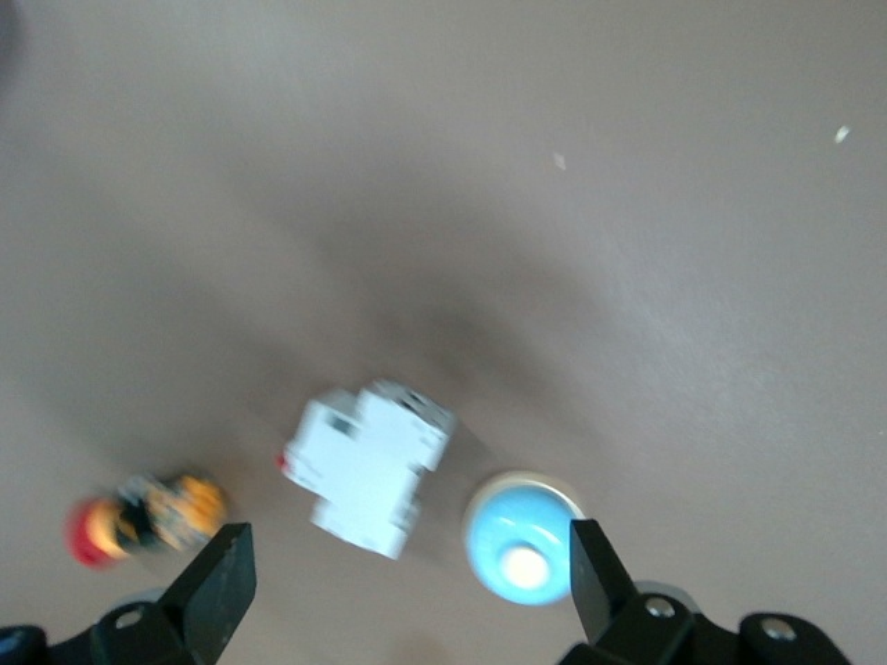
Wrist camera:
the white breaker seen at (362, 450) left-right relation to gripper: Left
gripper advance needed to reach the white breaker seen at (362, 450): 4 inches
